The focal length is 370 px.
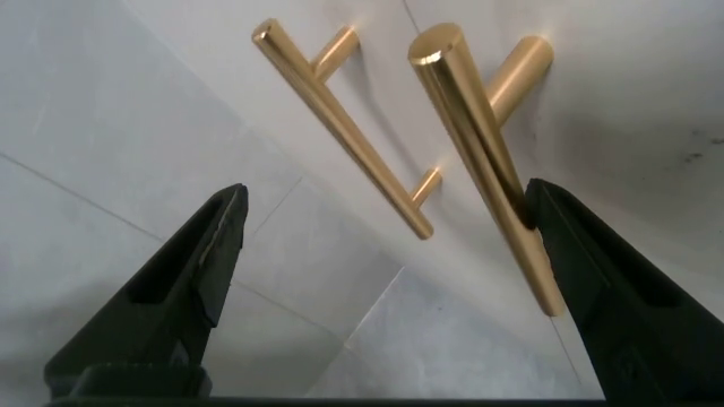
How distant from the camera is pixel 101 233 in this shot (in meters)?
0.482

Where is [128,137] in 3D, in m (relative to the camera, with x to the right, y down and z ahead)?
(-0.287, -0.081, 0.454)

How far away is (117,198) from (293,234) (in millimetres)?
276

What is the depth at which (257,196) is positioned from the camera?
58.8 centimetres

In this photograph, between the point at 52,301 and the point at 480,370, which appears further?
the point at 480,370

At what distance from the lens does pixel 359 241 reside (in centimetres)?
76.1

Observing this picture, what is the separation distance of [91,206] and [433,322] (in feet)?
2.098

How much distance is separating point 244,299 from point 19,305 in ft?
0.984

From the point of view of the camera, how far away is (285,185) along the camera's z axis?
609 mm

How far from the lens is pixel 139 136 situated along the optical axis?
46.1cm

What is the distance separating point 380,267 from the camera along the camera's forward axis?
83.4cm

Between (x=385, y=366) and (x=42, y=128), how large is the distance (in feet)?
2.317

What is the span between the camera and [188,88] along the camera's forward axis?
0.469 meters

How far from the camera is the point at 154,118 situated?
1.514 feet

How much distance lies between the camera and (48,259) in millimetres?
460

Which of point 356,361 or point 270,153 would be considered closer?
point 270,153

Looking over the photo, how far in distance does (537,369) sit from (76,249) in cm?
73.6

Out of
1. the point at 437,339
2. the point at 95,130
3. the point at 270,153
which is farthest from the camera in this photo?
the point at 437,339

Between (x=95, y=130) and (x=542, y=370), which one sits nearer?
(x=95, y=130)

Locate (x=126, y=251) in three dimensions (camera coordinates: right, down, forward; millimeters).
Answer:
(-325, 67, 508)

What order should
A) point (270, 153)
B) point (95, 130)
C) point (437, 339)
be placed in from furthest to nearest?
point (437, 339) → point (270, 153) → point (95, 130)

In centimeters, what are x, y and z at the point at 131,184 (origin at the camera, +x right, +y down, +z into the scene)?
(-29.8, -2.4, 47.8)

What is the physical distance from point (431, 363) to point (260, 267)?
392 millimetres
